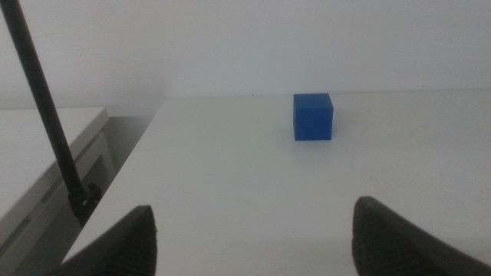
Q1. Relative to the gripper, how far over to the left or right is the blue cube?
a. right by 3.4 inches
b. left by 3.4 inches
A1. a

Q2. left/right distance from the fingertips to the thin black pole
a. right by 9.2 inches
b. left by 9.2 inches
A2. b

